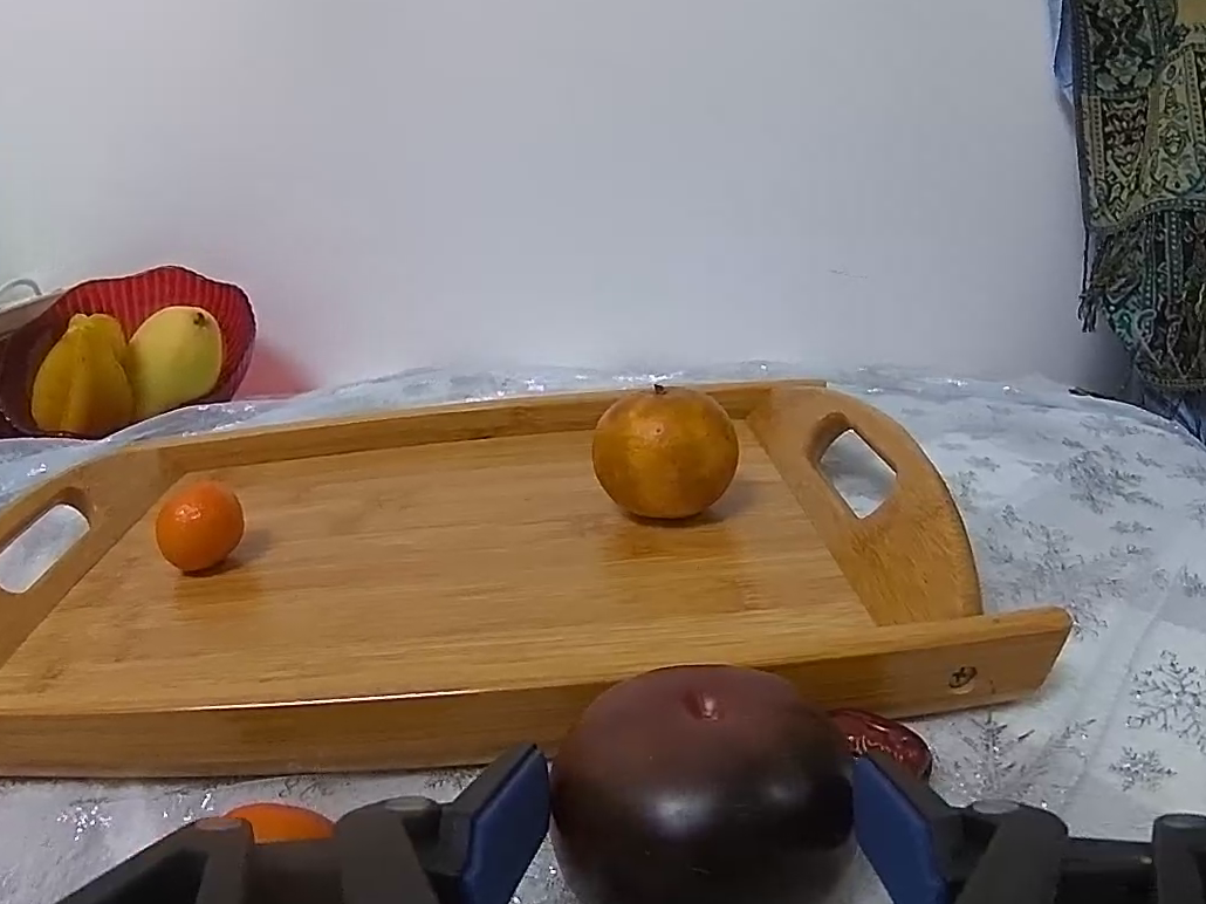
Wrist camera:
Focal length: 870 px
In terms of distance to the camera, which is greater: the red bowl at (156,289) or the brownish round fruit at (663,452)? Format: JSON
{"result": "red bowl"}
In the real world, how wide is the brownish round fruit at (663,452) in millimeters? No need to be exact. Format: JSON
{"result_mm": 53}
